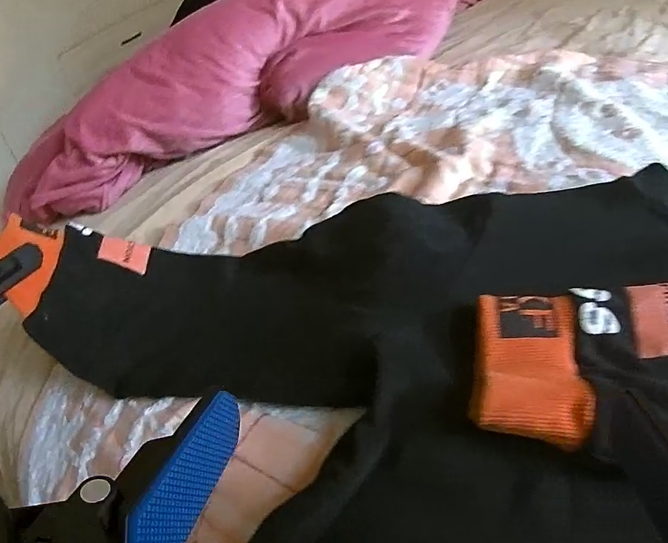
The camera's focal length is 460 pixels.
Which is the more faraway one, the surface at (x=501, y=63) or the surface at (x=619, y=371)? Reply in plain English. The surface at (x=501, y=63) is further away.
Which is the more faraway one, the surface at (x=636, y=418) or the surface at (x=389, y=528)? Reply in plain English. The surface at (x=389, y=528) is further away.
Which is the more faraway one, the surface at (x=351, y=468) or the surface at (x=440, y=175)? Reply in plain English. The surface at (x=440, y=175) is further away.
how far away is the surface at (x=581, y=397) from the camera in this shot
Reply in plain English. Roughly 6.4 inches from the viewpoint.
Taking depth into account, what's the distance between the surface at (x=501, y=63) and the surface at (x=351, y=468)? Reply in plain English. Looks like 20.7 inches.
